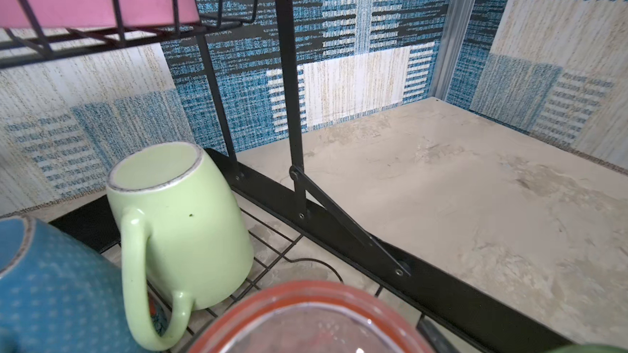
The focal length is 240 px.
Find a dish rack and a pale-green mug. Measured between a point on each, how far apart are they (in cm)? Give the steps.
Dish rack: pixel (509, 337), depth ≈ 16.0 cm
Pale-green mug: pixel (188, 249), depth ≈ 15.6 cm
Gap in the image plane ≈ 21.8 cm
Depth gap = 16.0 − 15.6 = 0.4 cm
Distance = √(gap in the image plane² + depth gap²) = √(21.8² + 0.4²) = 21.8 cm
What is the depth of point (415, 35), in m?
0.501
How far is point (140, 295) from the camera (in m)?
0.134
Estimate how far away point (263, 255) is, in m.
0.239
